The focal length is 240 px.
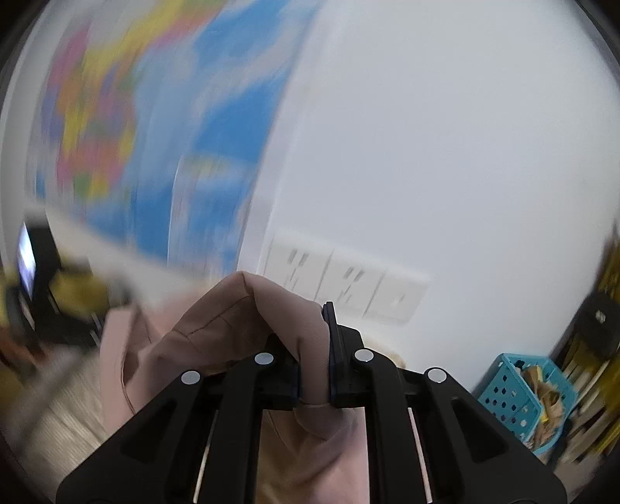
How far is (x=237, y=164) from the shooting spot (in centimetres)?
28.6

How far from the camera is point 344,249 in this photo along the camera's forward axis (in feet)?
1.029

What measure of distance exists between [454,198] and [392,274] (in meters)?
0.138

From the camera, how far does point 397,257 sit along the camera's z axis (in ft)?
1.025

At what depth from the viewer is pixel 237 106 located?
26.0 cm

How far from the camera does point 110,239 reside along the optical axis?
34.3 centimetres

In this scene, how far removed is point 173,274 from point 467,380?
618 mm

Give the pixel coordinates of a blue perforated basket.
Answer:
(515, 392)

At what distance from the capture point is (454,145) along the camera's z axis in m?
0.259

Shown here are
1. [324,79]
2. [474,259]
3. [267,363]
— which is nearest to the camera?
[267,363]

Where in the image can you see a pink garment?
(240, 321)

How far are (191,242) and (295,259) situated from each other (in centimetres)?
16.1

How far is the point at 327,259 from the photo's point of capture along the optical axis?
12.56 inches

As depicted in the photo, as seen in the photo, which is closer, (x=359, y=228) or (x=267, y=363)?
(x=267, y=363)

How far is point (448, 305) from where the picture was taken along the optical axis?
331 millimetres

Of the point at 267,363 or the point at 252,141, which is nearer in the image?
the point at 267,363

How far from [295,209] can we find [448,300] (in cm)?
26.9

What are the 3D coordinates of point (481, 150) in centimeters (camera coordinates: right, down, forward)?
(23.9, -14.5, 25.6)

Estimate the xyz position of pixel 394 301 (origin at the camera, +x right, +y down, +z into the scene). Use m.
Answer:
(0.119, 0.070, 0.332)
